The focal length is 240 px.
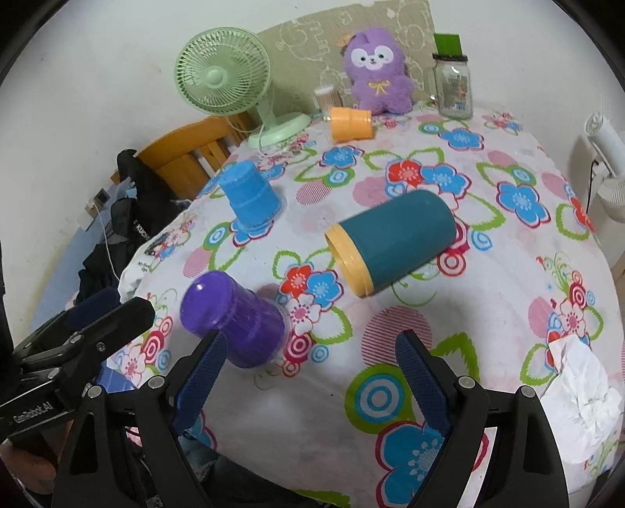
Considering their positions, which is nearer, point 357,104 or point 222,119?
point 357,104

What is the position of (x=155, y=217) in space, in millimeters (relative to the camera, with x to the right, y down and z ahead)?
(-653, -210, 843)

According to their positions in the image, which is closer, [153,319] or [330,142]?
[153,319]

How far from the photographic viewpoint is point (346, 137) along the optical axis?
15.04 inches

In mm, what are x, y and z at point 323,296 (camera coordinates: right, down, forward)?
(12, 27, 229)

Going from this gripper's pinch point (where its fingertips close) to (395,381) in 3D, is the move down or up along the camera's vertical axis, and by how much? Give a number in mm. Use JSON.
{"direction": "down", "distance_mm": 50}

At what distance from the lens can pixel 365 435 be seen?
143 millimetres

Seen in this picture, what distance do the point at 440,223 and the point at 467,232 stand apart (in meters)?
0.064

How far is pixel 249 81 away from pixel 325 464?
1.906 feet

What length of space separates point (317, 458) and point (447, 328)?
0.146 meters

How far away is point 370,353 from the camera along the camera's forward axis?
0.182m

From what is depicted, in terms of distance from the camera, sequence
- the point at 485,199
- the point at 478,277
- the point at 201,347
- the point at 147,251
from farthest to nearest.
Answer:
1. the point at 147,251
2. the point at 485,199
3. the point at 478,277
4. the point at 201,347

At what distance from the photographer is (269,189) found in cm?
30.7

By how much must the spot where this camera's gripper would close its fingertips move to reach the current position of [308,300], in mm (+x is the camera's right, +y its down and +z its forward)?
(-3, -4, 102)

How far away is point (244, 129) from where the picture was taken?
24.27 inches

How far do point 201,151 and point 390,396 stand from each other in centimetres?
89.6

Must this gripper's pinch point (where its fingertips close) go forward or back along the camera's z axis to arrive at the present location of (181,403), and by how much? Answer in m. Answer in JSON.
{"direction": "back", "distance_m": 0.065}

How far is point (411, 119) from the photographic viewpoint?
388 millimetres

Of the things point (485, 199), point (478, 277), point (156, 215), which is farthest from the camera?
point (156, 215)

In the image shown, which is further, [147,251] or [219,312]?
[147,251]

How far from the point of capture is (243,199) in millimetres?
289

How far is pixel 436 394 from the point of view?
67 millimetres

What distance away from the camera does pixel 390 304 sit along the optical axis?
0.200 m

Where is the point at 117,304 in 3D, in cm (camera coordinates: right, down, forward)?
(-17.0, 3.3, 15.9)

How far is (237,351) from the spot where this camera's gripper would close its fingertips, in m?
0.079

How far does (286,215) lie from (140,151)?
0.977 metres

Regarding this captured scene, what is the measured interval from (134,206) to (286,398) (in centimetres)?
97.2
